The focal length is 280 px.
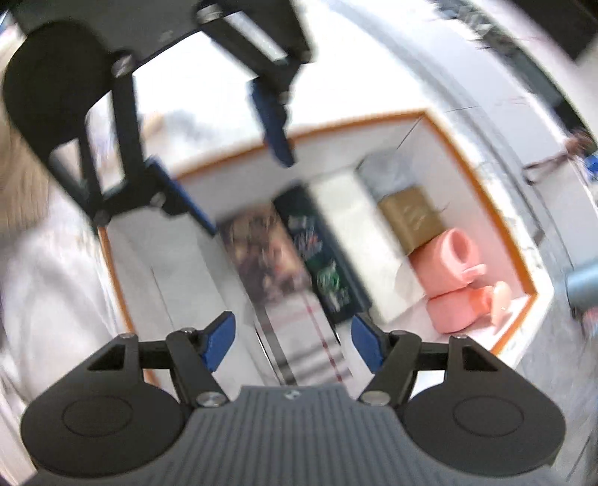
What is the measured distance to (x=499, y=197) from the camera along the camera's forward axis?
36.6 cm

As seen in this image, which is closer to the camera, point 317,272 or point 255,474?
point 255,474

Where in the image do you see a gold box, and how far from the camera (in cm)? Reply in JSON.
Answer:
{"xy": [411, 217], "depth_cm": 26.9}

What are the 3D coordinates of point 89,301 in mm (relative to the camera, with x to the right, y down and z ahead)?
(-199, 49, 215)

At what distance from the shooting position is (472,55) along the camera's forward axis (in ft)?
3.339

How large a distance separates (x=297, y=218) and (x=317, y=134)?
0.259 feet

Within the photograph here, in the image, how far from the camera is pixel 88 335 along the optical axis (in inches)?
8.03

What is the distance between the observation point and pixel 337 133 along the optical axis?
0.716 ft

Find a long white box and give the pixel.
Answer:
(359,239)

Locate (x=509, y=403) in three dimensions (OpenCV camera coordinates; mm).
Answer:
(49, 35, 43)

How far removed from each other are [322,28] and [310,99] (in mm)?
269

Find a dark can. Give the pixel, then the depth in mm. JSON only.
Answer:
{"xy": [321, 262], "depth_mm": 246}

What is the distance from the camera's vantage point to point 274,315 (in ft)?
0.785

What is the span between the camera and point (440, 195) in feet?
0.890

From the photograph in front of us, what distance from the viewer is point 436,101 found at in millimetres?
419

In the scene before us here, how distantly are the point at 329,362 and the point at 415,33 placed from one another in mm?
1893

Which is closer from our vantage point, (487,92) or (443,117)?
(443,117)

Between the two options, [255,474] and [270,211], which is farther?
[270,211]

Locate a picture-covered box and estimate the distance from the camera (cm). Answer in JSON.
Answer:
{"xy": [262, 251], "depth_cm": 25.0}

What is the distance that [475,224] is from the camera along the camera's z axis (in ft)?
0.800

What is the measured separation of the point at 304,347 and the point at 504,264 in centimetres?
21.5

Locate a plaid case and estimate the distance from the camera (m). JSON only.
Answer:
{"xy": [307, 355], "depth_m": 0.234}
